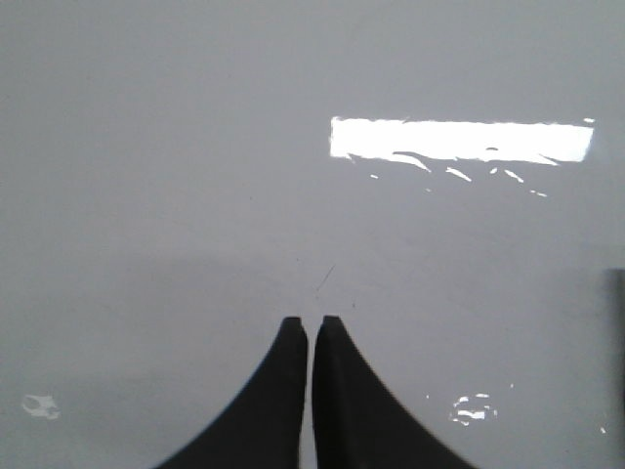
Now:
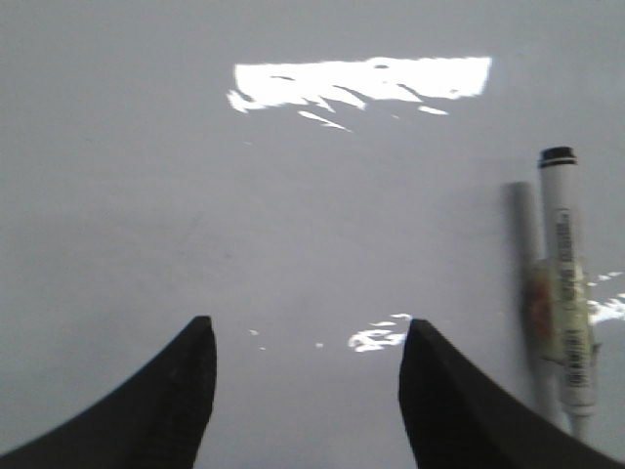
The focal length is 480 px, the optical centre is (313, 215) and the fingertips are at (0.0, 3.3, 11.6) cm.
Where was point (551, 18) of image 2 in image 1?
out of view
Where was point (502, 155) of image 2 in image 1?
[605, 238]
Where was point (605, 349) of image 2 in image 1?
out of view
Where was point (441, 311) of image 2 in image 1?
[544, 386]
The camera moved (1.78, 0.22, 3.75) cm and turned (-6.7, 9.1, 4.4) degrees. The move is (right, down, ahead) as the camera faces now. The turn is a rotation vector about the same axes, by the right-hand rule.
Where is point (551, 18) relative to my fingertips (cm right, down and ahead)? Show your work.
Same point in image 1: out of view, so can't triangulate
Depth: about 25.1 cm
Right of the camera: about 12.3 cm
Down from the camera: about -10.2 cm
Offset = (right, down, depth) - fingertips = (12.3, -10.2, 25.1) - (0.0, 3.3, 11.6) = (12.3, -13.5, 13.5) cm
Between the fingers? no
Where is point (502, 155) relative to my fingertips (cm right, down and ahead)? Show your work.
Same point in image 1: (605, 238)
Lens distortion: small, but the shift is too small to rely on once the turn is undone
Depth: about 23.7 cm
Right of the camera = (x - centre x) * depth / focal length = (502 - 313) * 23.7 / 480 = 9.3 cm
Down from the camera = (y - centre y) * depth / focal length = (155 - 215) * 23.7 / 480 = -3.0 cm
Offset = (right, down, depth) - fingertips = (9.3, -3.0, 23.7) - (0.0, 3.3, 11.6) = (9.3, -6.3, 12.1) cm
Between the fingers? no
